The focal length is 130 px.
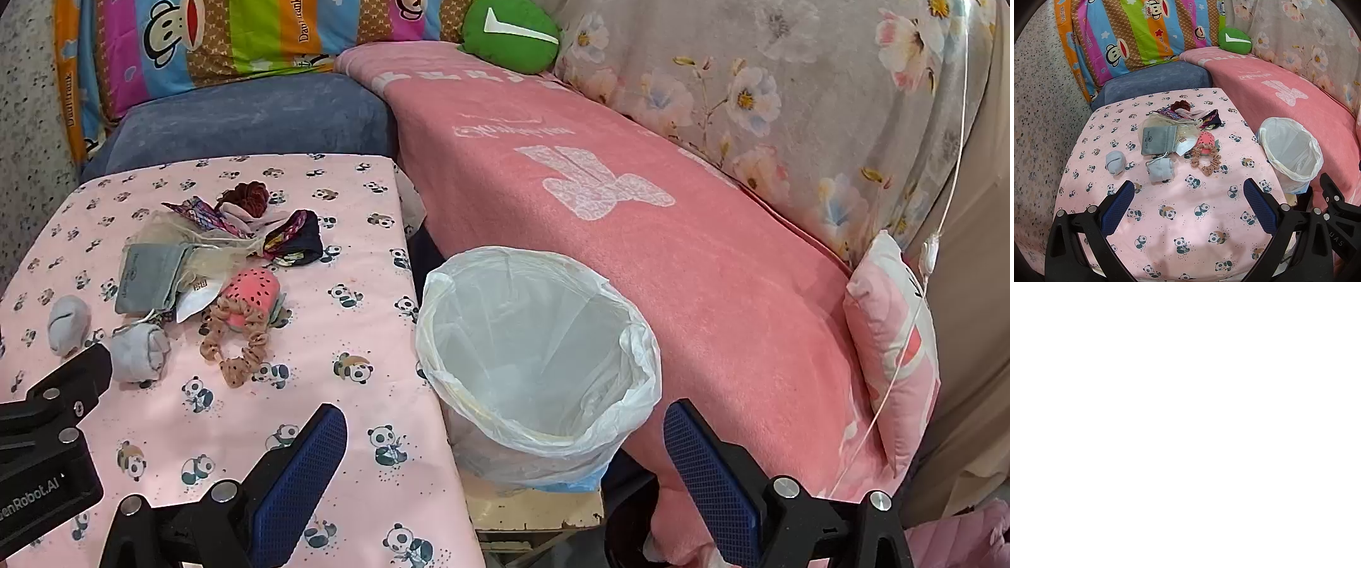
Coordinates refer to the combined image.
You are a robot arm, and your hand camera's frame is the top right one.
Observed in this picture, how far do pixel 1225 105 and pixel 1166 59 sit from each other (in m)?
0.85

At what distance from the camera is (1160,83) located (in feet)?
2.44

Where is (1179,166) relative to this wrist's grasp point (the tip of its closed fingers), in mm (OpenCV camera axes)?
(-22, 29, 199)

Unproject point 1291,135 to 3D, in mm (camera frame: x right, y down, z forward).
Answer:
(414, -19, 413)

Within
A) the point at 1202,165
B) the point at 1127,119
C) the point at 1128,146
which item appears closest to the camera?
the point at 1202,165

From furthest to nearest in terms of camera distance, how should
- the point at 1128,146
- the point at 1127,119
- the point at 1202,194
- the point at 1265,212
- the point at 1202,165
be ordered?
the point at 1127,119, the point at 1128,146, the point at 1202,165, the point at 1202,194, the point at 1265,212

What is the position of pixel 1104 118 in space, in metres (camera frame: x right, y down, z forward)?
(-0.380, -0.103, 0.514)

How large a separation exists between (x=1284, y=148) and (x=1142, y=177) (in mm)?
549

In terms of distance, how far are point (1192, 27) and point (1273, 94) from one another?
3.049 feet

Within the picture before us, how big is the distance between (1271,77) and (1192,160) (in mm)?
705

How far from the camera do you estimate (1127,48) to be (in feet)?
2.46

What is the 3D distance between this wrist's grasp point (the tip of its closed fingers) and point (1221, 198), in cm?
17.8

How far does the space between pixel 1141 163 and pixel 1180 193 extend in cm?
13.4

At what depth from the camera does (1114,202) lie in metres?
0.07

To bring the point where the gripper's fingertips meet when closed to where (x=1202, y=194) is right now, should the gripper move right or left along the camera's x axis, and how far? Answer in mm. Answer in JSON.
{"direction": "right", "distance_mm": 32}

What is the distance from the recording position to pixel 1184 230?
0.22 m

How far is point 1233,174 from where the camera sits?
30.4 cm

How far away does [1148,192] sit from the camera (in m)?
0.28

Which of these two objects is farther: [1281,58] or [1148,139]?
[1281,58]

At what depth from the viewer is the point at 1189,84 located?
0.83 m

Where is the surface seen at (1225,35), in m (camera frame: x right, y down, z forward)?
(0.373, -1.050, 0.989)

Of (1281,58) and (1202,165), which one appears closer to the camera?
(1202,165)

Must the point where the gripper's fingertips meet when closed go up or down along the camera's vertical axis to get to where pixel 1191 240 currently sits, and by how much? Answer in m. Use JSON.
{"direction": "down", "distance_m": 0.160}

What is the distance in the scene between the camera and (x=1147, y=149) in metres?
0.33

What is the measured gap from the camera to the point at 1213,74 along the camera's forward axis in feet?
2.59

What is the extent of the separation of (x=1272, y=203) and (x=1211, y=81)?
3.112 ft
